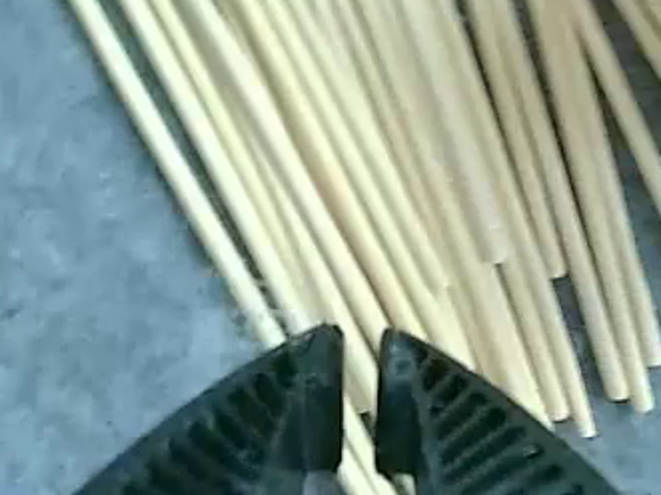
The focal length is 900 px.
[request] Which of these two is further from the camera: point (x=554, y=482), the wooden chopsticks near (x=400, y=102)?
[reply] wooden chopsticks near (x=400, y=102)
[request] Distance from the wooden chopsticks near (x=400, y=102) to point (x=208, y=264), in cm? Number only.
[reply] 6.6
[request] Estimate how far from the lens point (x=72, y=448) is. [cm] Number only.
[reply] 22.9
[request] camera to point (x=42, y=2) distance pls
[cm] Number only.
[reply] 24.2
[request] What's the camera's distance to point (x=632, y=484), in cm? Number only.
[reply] 23.4
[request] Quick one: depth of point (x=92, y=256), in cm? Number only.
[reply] 23.4
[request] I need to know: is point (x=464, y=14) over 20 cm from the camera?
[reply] Yep.
